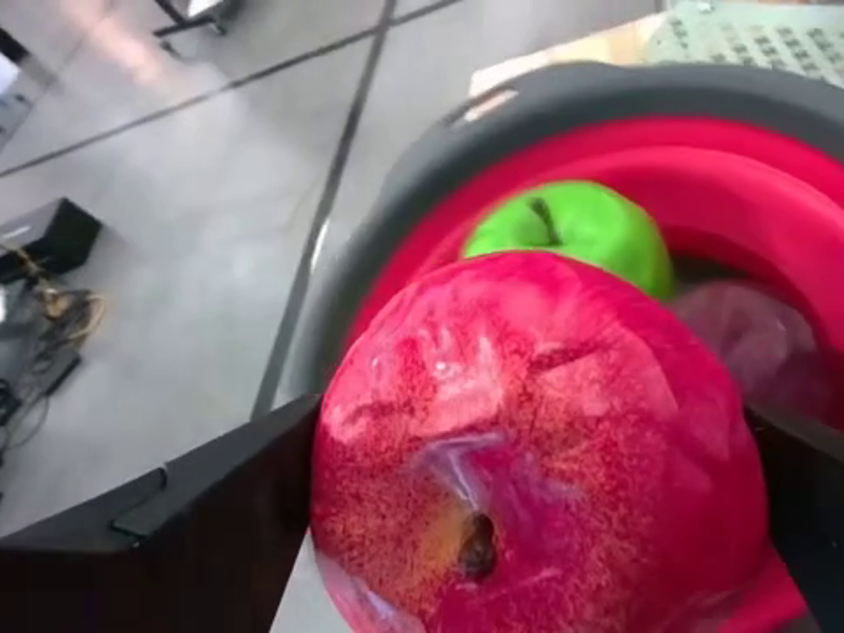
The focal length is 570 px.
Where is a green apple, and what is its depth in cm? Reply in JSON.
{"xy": [572, 218], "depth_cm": 19.2}
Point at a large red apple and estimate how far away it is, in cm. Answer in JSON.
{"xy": [540, 489], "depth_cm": 7.3}
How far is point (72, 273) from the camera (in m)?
2.764
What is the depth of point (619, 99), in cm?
20.8
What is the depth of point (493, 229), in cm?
20.5
